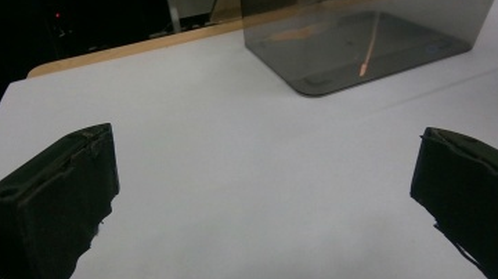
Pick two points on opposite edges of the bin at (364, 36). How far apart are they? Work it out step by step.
True size ≈ 24.9 cm
Edge pixels: (244, 28), (480, 28)
Apparent size = 480 - 244 = 236 px
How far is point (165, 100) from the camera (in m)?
0.299
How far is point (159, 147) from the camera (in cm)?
24.4
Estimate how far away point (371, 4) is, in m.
0.245
